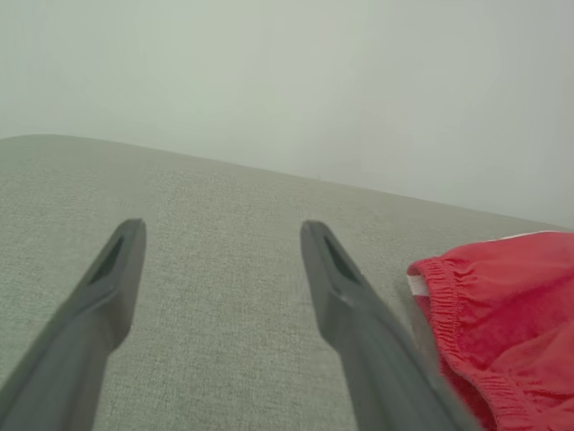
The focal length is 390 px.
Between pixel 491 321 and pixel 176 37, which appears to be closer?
pixel 491 321

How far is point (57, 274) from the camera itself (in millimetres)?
244

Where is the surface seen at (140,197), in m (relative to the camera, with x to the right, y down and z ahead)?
(-0.135, -0.016, 0.344)

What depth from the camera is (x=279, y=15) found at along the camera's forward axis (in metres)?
0.56

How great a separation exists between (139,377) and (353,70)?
0.54 m

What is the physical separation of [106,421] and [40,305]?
0.09 metres

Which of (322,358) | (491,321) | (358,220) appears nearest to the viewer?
(322,358)

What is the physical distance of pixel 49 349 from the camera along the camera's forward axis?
6.2 cm

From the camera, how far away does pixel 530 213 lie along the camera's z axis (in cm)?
75.8

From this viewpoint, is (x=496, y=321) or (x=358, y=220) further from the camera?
(x=358, y=220)

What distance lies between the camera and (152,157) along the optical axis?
1.420ft

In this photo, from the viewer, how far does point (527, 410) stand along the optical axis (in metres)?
0.20

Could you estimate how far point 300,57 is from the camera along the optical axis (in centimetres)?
58.9

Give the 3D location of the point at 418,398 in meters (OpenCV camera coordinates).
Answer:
(0.020, 0.028, 0.066)

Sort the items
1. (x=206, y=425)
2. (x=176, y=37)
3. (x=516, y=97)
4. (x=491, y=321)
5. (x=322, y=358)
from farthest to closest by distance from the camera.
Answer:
(x=516, y=97) → (x=176, y=37) → (x=491, y=321) → (x=322, y=358) → (x=206, y=425)

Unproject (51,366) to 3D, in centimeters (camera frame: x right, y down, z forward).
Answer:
(-3.9, 2.6, 6.0)

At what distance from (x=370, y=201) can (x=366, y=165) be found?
245 mm

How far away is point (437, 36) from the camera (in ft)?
1.95

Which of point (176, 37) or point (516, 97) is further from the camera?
point (516, 97)

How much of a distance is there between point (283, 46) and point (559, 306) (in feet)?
1.51

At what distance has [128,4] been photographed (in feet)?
1.72

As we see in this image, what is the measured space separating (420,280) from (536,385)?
10.0 cm

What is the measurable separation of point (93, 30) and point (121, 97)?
0.11 metres
